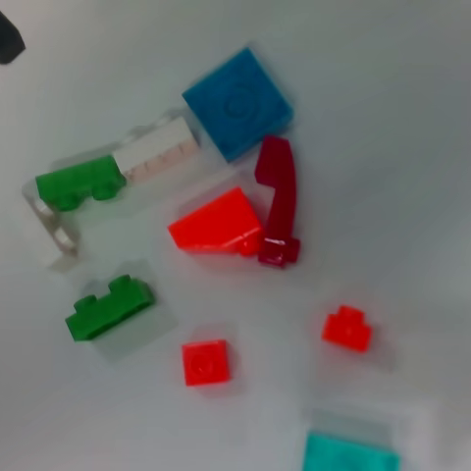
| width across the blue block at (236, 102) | 0.03 meters. |
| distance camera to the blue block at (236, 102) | 0.23 meters. |
